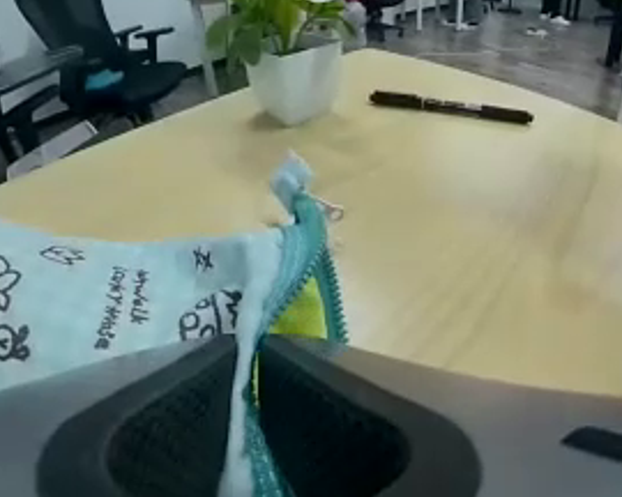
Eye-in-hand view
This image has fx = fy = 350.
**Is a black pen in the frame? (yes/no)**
yes

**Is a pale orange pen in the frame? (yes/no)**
no

